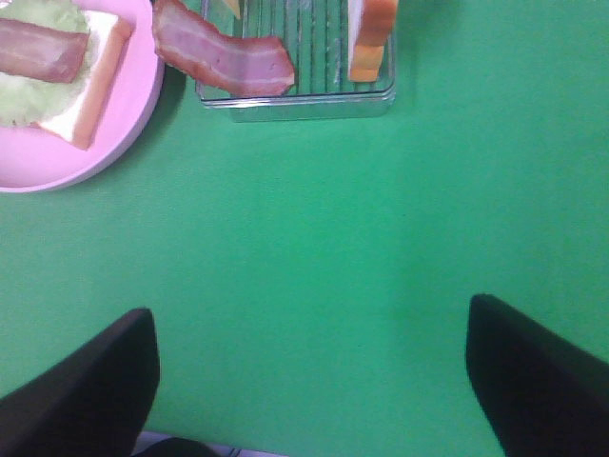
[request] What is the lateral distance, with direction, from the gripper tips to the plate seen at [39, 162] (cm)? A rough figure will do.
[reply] 20 centimeters to the left.
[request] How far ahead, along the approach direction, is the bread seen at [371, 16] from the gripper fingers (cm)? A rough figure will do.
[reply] 17 centimeters.
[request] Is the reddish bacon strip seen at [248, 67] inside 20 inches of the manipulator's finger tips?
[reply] Yes.
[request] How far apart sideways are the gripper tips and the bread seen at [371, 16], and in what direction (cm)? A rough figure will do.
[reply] 4 centimeters to the right.
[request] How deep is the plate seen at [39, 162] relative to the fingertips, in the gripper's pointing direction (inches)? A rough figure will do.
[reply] 11 inches.
